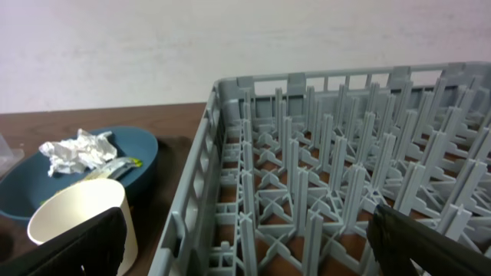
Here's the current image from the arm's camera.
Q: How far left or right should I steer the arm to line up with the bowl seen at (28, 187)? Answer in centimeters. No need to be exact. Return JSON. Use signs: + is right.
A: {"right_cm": -30}
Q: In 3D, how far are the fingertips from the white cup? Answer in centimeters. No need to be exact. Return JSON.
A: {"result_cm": 22}
